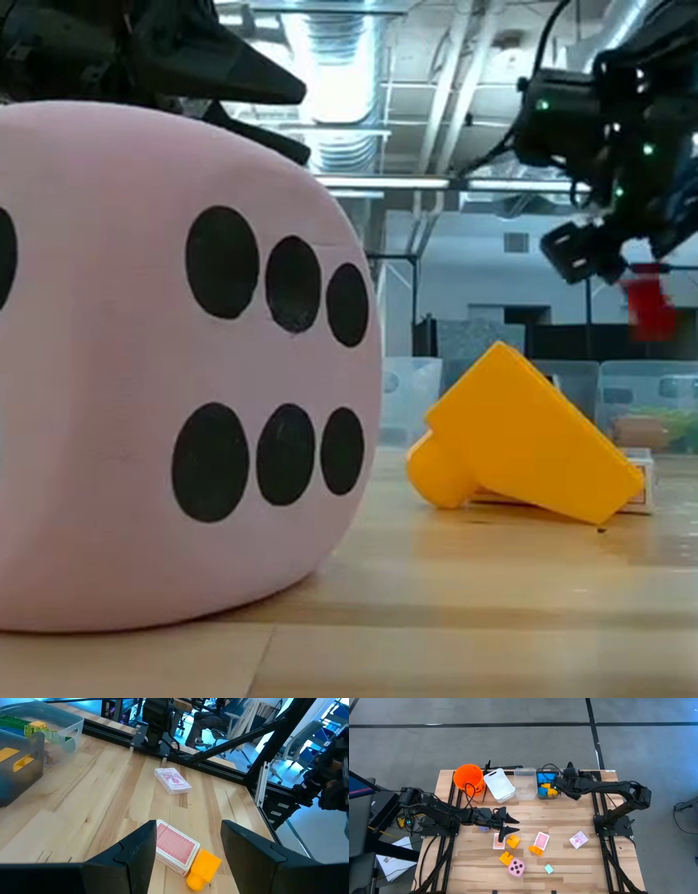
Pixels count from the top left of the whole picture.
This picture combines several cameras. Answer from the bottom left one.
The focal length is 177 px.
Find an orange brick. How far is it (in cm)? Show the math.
Position in the image: (203, 869)
Opposite edges: (191, 866), (213, 877)
Span in the image = √((213 - 191)² + (877 - 866)²) = 25 px
Real span ≈ 3.5 cm
Depth = focal length × real span / span in the image = 177 × 3.5 / 25 = 24.8 cm
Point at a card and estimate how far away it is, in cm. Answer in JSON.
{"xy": [175, 846], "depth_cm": 30.1}
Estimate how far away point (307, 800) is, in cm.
65.6
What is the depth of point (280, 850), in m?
0.07
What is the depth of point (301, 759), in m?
3.52
